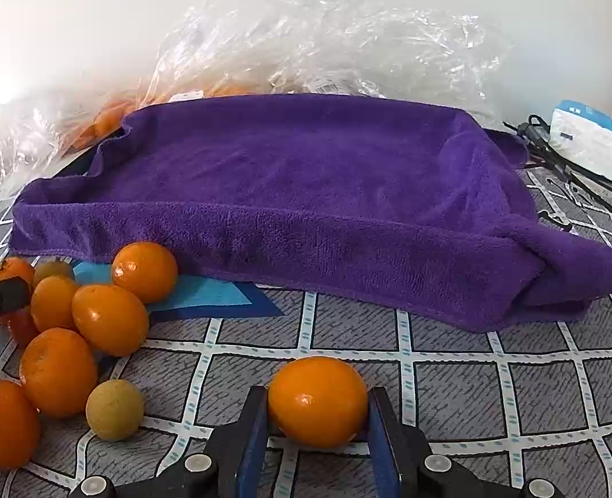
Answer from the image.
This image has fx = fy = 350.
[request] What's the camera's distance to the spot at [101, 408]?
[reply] 104 millimetres
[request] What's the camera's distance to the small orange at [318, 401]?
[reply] 96 millimetres
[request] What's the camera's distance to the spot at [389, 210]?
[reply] 207 millimetres
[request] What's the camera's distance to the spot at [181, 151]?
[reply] 306 millimetres
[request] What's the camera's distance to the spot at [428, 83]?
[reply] 363 millimetres
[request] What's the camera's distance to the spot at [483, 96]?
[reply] 349 millimetres
